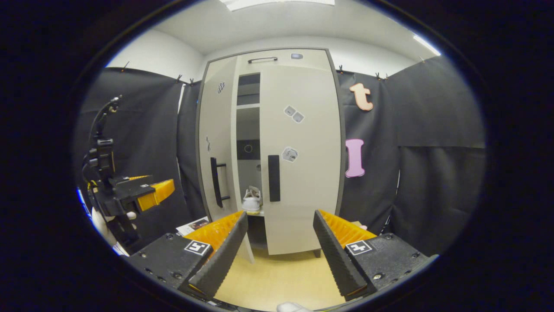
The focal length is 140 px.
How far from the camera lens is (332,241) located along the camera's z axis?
0.08 meters

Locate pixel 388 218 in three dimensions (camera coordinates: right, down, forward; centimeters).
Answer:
(106.9, 65.1, 89.7)

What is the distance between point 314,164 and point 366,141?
78.6 cm

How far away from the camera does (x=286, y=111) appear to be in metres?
0.37

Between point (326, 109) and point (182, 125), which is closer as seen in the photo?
point (326, 109)

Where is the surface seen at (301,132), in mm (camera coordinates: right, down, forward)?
(69, -87, 384)

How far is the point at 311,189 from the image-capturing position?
414 millimetres

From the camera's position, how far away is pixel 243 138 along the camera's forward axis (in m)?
0.75

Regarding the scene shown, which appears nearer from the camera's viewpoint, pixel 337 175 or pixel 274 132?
pixel 274 132

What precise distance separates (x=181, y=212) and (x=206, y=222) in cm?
44.6

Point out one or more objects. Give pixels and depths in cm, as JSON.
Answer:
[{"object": "white shoe", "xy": [252, 200], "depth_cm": 50.3}]

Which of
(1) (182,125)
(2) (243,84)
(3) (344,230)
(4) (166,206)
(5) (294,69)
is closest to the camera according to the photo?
(3) (344,230)

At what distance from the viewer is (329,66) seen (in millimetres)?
395

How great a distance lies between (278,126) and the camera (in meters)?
0.37

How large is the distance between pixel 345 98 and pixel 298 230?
1071mm

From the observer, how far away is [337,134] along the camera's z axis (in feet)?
1.33

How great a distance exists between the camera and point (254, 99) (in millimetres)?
721

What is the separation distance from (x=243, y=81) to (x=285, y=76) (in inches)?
9.98
